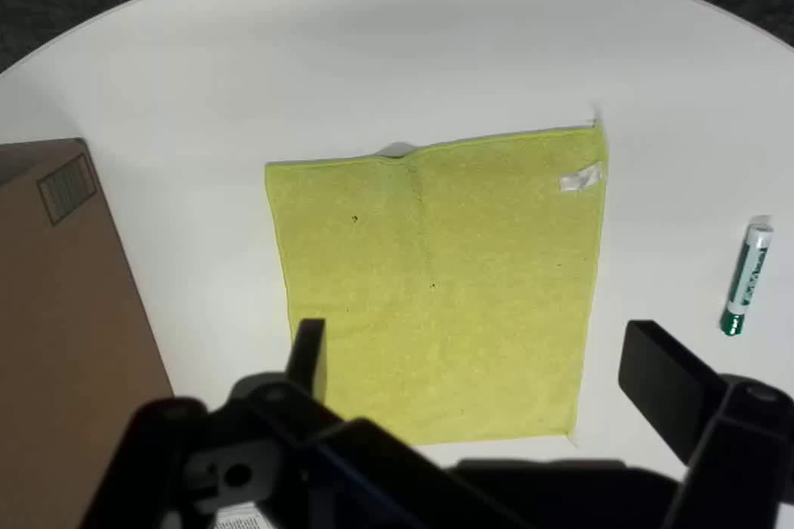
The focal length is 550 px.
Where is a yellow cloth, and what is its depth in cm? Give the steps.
Location: (445, 288)
Edges: (288, 312), (595, 279)
Size in pixels = √((595 - 288)² + (312 - 279)²) = 309 px
True size ≈ 31.1 cm
Distance = focal length × true size / size in pixels = 550 × 31.1 / 309 = 55.4 cm
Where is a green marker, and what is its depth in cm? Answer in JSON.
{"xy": [748, 279], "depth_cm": 53.9}
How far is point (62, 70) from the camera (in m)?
0.47
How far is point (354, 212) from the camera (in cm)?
52.2
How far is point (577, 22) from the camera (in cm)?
43.7
